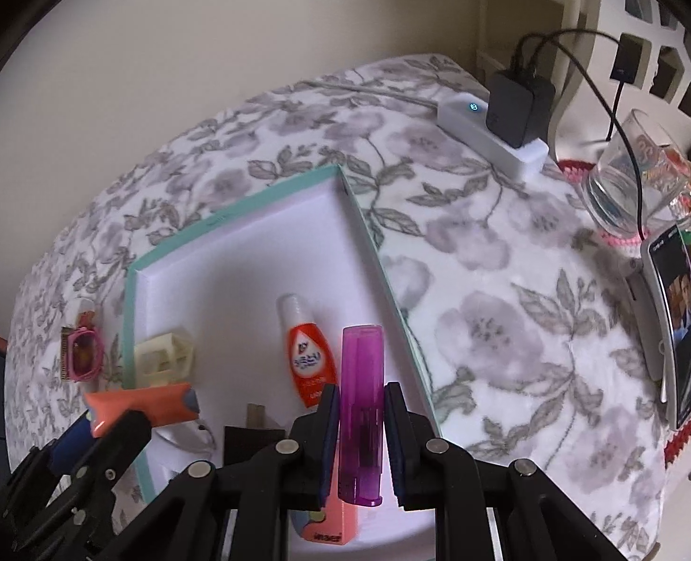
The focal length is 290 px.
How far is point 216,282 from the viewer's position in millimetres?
234

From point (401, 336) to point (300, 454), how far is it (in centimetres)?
12.2

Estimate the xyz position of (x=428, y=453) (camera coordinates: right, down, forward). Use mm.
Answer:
(23, 48, 69)

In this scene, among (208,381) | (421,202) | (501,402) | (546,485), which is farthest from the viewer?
(421,202)

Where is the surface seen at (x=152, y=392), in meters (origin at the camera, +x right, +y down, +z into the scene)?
(-0.103, 0.055, 0.119)

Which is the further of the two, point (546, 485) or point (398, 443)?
point (398, 443)

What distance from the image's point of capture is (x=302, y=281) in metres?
0.215

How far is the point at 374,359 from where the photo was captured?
4.61 inches

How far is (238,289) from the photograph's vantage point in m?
0.225

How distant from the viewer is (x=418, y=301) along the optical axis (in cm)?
19.3

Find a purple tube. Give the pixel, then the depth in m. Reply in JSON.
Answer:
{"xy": [362, 398], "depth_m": 0.111}

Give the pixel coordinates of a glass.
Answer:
[630,191]

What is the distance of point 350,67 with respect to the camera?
36.7cm

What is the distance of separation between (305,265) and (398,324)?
0.085 m

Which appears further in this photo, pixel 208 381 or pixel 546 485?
pixel 208 381

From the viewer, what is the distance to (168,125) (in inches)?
14.78

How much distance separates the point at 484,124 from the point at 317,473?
0.289m

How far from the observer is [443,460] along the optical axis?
0.064 meters

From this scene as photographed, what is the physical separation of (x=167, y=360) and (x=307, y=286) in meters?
0.126
